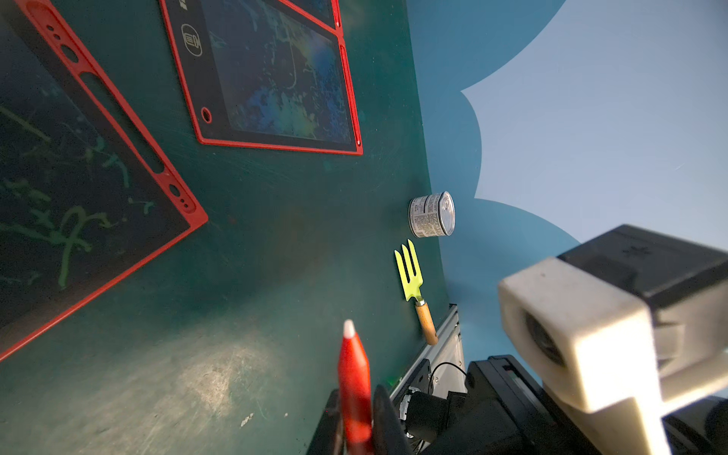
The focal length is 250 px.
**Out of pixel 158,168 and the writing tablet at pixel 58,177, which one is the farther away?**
Pixel 158,168.

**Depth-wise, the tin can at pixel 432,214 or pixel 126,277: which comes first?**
Pixel 126,277.

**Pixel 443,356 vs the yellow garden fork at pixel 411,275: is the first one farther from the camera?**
Yes.

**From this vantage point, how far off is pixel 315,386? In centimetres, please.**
27.9 cm.

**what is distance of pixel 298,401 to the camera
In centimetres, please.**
26.0 cm.

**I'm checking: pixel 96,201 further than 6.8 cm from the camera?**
Yes.

